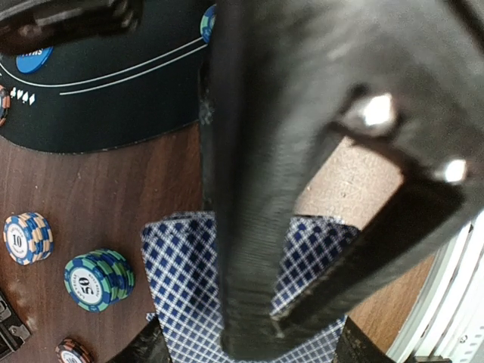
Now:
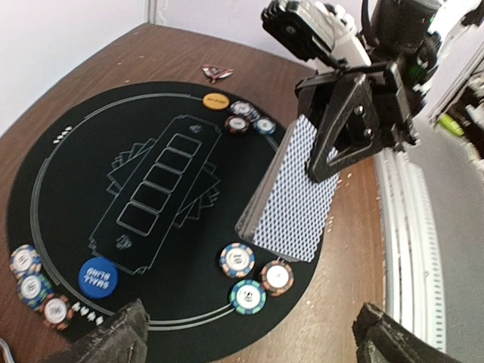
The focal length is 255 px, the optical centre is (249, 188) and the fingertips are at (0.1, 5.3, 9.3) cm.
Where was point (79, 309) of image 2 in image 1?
[15, 94]
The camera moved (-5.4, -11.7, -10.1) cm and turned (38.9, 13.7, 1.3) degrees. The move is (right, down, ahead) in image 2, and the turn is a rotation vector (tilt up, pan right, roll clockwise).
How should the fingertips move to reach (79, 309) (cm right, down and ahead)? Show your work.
In image 1: (15, 94)
Lens distortion: too large to triangulate
Depth ~ 21.8 cm
Right of the camera ~ -18.9 cm
Down from the camera ~ 13.4 cm
From the fingertips = (right, down, depth) - fingertips = (-18.9, 13.4, 21.8) - (0.1, 5.3, 9.3) = (-19.0, 8.1, 12.5) cm
Between the fingers? no
